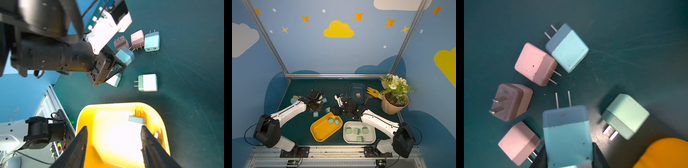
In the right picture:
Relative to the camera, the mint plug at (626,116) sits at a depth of 12.7 cm.
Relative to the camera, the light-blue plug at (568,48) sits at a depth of 12.3 cm.
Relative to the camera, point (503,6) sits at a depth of 14.5 cm.
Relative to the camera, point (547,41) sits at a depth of 14.7 cm.
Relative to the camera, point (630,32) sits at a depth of 14.7 cm.
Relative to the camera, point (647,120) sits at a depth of 15.2 cm.
